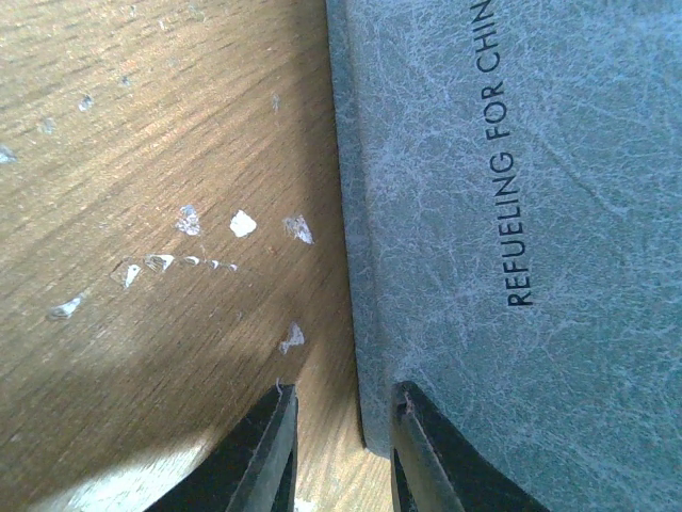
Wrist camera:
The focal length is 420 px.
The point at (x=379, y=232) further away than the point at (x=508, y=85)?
Yes
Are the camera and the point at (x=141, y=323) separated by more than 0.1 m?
No
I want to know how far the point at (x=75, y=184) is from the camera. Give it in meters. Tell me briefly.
About 0.064 m.
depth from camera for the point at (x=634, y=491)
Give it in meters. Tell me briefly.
About 0.075 m from the camera.
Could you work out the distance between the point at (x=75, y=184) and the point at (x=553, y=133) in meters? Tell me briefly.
Roughly 0.083 m in a straight line.
